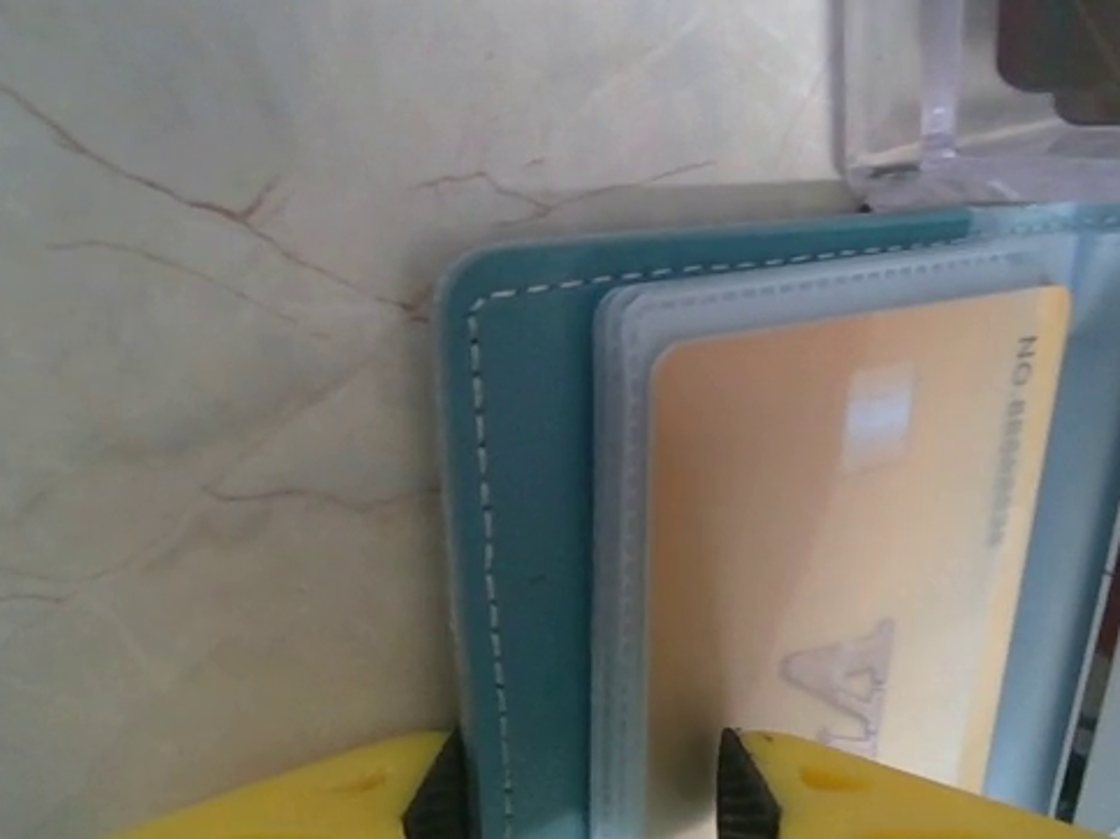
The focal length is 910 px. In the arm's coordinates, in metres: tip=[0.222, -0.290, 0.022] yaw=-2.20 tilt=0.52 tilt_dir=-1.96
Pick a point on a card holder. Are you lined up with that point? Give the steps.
Card holder: at (481, 571)
Where the gripper would land: (595, 778)
Offset right in the picture ≈ -0.010 m
Offset up in the picture ≈ 0.026 m
Picture right, in the arm's axes = (cos(yaw), sin(yaw)) = (cos(-2.20), sin(-2.20)) = (-0.589, -0.808)
Picture up, in the arm's axes = (-sin(yaw), cos(yaw)) = (0.808, -0.589)
Move = offset right × picture right + offset up × picture up = -0.010 × (-0.589, -0.808) + 0.026 × (0.808, -0.589) = (0.027, -0.007) m
Target = tip + move = (0.222, -0.290) + (0.027, -0.007) = (0.249, -0.297) m
Distance to move = √(0.027² + (-0.007)²) = 0.028 m
Lined up (within 0.02 m)? 0.028 ≥ 0.02, so no
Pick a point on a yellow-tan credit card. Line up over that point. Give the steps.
Yellow-tan credit card: at (856, 548)
Where the gripper would land: (595, 778)
Offset right in the picture ≈ 0.029 m
Offset up in the picture ≈ 0.021 m
Picture right, in the arm's axes = (cos(yaw), sin(yaw)) = (cos(-2.20), sin(-2.20)) = (-0.589, -0.808)
Picture up, in the arm's axes = (-sin(yaw), cos(yaw)) = (0.808, -0.589)
Move = offset right × picture right + offset up × picture up = 0.029 × (-0.589, -0.808) + 0.021 × (0.808, -0.589) = (0.000, -0.036) m
Target = tip + move = (0.222, -0.290) + (0.000, -0.036) = (0.222, -0.326) m
Distance to move = √(0.000² + (-0.036)²) = 0.036 m
Lined up already (within 0.02 m)? 0.036 ≥ 0.02, so no
